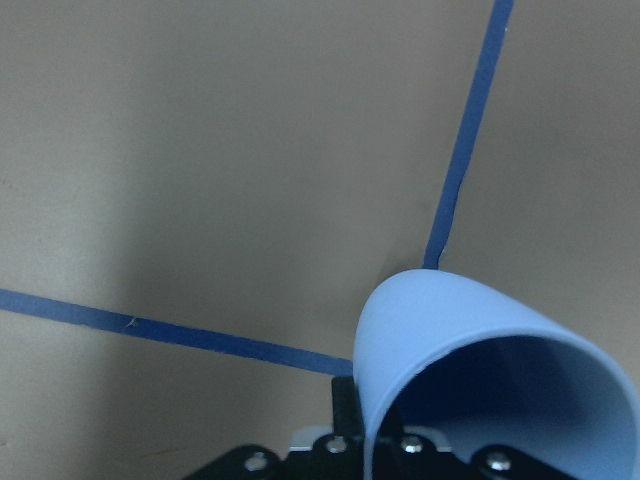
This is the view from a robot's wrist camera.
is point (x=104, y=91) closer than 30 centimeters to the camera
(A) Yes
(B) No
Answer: A
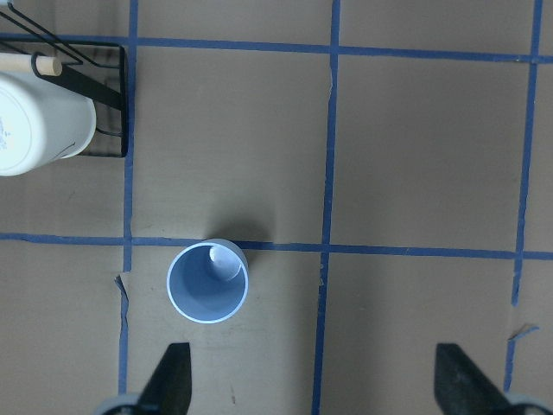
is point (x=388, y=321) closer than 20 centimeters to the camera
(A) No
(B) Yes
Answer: A
